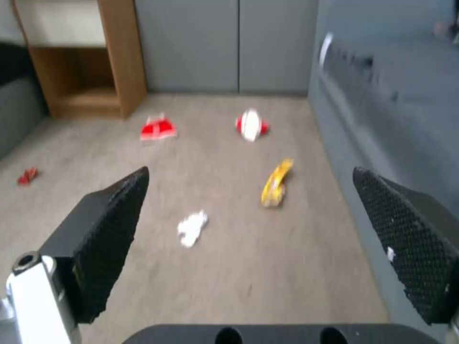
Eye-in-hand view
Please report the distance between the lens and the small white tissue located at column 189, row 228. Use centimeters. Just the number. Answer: 65.0
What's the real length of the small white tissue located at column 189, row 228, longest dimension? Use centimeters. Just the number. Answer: 10.5
